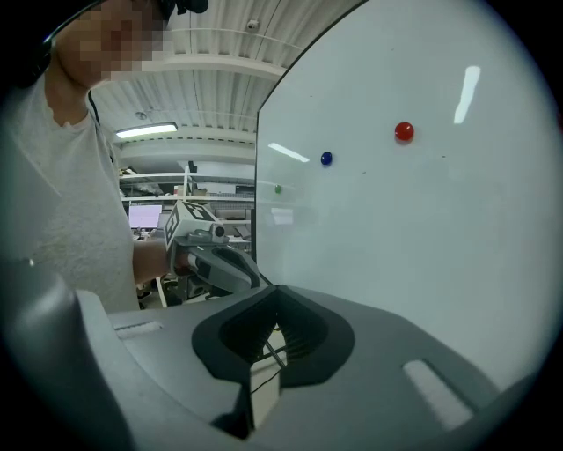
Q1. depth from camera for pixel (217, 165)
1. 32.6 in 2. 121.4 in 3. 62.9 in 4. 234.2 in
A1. 2. 121.4 in

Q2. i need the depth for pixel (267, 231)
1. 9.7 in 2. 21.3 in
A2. 2. 21.3 in

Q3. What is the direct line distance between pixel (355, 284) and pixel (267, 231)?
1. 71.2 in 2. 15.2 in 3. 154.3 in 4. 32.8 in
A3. 2. 15.2 in

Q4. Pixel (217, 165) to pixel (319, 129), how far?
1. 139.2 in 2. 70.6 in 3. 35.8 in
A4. 1. 139.2 in

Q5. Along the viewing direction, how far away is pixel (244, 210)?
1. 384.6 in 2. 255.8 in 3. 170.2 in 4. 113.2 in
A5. 4. 113.2 in

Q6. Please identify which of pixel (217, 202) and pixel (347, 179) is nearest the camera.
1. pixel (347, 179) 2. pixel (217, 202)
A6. 1. pixel (347, 179)

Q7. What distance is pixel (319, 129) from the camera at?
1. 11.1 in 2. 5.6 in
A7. 1. 11.1 in

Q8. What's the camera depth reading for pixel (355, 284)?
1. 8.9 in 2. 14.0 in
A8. 1. 8.9 in

